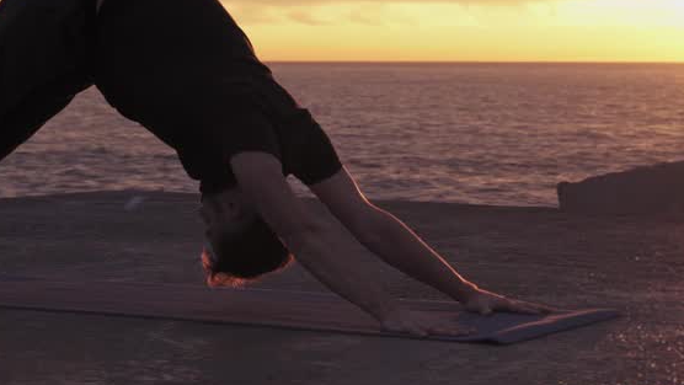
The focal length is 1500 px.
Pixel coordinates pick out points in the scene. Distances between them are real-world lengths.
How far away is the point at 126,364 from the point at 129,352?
233 millimetres

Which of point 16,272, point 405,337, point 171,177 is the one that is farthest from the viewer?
point 171,177

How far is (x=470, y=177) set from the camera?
116 feet

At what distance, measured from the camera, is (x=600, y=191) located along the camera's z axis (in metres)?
11.8

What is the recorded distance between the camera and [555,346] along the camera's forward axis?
206 inches

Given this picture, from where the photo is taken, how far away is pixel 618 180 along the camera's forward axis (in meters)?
11.7

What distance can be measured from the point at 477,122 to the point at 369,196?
132 ft

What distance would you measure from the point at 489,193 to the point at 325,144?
25199 millimetres

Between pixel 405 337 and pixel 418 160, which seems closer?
pixel 405 337

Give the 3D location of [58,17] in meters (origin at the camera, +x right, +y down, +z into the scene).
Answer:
(-1.12, -0.69, 5.96)

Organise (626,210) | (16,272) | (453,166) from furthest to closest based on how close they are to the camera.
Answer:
1. (453,166)
2. (626,210)
3. (16,272)

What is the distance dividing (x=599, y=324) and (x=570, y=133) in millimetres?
53169

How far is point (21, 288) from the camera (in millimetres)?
6794

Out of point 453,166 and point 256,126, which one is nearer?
point 256,126

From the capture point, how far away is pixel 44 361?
5.11 metres

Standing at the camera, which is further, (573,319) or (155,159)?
(155,159)

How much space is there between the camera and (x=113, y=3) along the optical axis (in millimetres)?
5936

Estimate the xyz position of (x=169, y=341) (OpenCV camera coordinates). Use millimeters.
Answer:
(-629, 542, 5476)

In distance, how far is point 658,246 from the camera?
835cm

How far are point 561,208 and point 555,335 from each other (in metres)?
5.37

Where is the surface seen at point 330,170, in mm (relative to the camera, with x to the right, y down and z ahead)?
(-44, -84, 5728)

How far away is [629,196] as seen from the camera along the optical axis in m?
11.6

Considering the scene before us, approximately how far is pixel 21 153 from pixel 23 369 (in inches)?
1476
